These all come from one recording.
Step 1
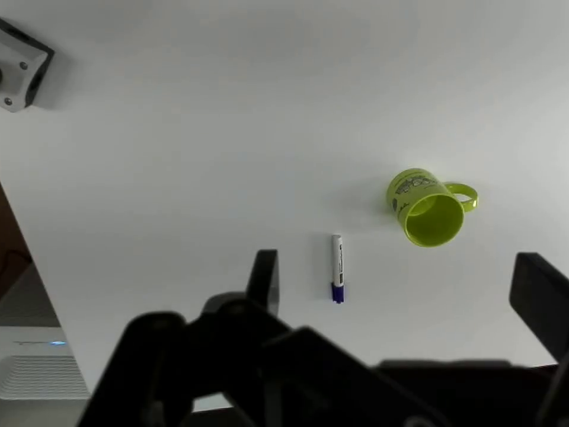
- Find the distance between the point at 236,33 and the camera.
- 55.5 cm.
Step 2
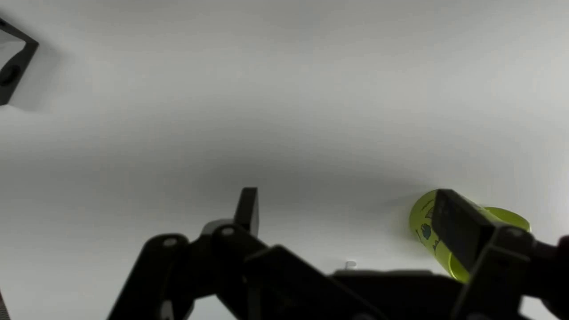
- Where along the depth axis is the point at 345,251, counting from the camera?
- 45.9 cm.
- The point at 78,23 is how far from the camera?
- 33.6 cm.
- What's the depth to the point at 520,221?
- 40.1 cm.
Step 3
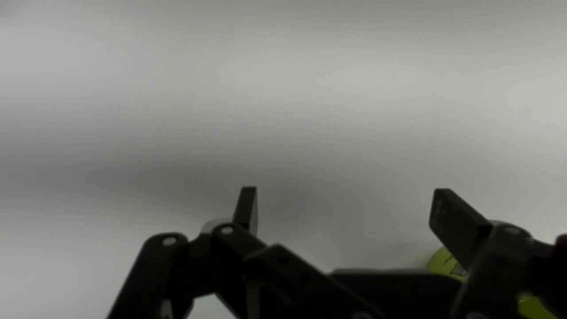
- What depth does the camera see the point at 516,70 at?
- 29.6 cm.
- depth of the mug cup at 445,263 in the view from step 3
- 29.7 cm.
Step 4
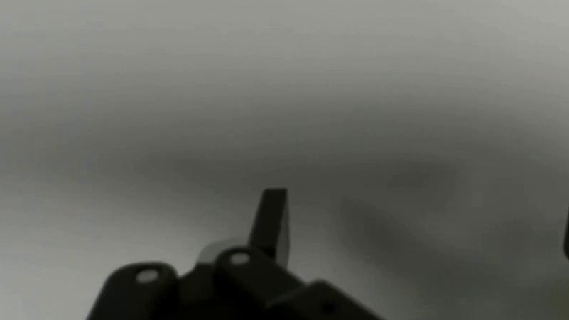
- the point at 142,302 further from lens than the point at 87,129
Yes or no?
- No.
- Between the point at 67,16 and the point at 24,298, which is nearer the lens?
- The point at 67,16.
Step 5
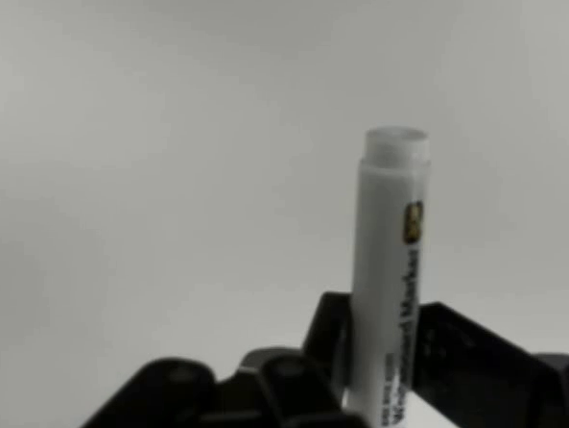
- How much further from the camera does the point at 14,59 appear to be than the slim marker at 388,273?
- 21.0 cm.
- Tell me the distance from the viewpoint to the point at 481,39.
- 42.1 cm.
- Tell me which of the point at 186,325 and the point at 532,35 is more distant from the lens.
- The point at 532,35.
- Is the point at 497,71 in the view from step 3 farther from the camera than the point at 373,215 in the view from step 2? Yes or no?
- No.
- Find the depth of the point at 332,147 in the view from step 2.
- 40.9 cm.
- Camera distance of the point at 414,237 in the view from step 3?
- 30.9 cm.
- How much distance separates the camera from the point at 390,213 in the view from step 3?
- 30.6 cm.
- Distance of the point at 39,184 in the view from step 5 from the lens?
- 33.3 cm.
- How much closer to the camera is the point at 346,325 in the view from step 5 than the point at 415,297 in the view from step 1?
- 62.0 cm.
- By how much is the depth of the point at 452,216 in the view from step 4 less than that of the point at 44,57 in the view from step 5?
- 16.3 cm.
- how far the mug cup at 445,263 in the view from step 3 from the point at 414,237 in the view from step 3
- 3.4 cm.
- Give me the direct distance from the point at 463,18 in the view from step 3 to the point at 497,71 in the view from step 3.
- 5.8 cm.
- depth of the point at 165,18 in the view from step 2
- 34.3 cm.
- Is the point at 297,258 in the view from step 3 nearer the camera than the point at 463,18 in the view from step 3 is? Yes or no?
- Yes.
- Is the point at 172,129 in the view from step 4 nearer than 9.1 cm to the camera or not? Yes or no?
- No.
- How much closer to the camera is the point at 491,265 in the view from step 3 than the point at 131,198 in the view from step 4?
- 12.0 cm.
